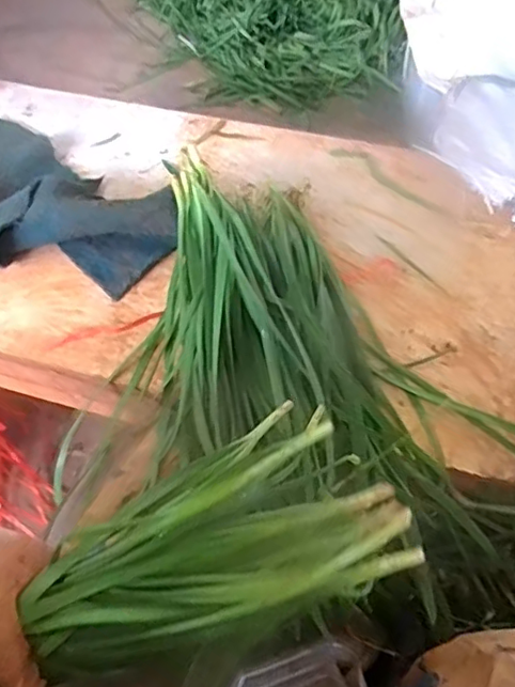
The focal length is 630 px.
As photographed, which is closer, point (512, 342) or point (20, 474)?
point (512, 342)

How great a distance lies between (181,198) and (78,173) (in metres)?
0.201

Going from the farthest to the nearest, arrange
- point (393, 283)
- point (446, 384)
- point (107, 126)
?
point (107, 126) → point (393, 283) → point (446, 384)

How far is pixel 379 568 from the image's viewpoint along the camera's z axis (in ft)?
0.999

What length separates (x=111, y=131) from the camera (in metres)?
0.817

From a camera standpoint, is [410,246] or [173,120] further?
[173,120]

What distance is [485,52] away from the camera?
820mm

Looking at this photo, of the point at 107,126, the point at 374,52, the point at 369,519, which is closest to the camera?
the point at 369,519

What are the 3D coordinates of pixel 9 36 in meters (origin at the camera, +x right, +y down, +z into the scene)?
(-0.639, -0.785, 1.617)

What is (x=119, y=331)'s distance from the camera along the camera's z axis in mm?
636

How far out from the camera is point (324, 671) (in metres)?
0.455

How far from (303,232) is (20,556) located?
0.404 metres

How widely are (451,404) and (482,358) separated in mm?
65

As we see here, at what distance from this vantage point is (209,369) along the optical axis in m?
0.535

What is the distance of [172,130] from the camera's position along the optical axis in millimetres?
815

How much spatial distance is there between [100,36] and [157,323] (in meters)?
1.241

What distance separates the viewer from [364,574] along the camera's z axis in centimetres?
30.4

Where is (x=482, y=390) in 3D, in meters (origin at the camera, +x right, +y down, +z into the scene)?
(0.213, 0.045, 0.604)

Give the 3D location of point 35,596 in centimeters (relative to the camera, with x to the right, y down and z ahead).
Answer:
(-11.8, 13.5, 32.3)

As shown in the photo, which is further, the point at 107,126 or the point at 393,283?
the point at 107,126

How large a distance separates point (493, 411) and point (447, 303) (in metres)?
0.125

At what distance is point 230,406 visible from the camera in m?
0.523

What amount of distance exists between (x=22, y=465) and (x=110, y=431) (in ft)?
1.328
